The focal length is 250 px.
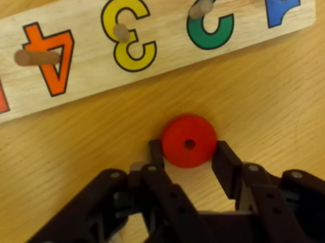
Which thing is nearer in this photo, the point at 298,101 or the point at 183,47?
the point at 183,47

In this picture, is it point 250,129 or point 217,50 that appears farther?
point 250,129

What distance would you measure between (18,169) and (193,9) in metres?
0.151

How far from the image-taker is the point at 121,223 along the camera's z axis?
0.117 m

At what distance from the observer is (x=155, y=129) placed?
6.63 inches

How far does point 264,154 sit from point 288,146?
0.018 metres

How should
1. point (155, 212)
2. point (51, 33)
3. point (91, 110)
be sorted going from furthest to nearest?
point (91, 110)
point (51, 33)
point (155, 212)

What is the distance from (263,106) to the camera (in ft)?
0.569

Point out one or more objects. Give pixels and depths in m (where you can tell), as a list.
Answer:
- peg board (87, 50): 0.137 m
- orange ring (179, 142)

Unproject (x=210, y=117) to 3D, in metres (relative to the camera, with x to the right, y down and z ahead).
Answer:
(0.032, -0.003, 0.171)

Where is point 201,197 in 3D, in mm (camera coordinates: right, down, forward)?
(29, 57, 189)

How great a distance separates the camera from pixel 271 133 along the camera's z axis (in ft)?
0.591

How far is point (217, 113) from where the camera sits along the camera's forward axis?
17.1 centimetres

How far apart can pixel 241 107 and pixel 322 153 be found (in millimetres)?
73

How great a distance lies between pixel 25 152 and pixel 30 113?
0.113ft

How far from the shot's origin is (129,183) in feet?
0.392

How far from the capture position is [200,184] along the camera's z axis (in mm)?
185

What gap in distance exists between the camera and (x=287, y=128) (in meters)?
0.181
